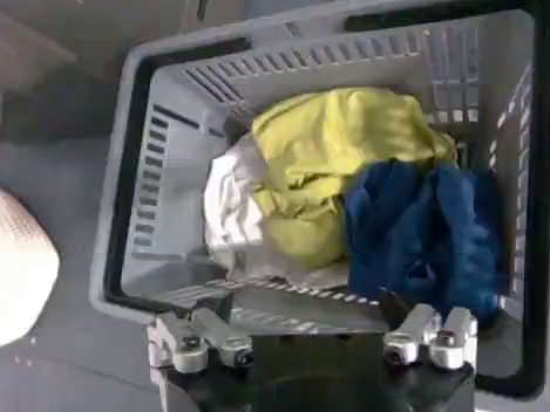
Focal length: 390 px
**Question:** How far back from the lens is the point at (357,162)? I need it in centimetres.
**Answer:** 42 centimetres

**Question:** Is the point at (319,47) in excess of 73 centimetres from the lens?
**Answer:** no

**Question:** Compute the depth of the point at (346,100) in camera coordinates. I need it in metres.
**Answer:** 0.42 metres

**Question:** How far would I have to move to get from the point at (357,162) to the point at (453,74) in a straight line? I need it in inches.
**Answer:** 5 inches

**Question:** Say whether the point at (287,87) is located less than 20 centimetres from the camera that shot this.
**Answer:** no

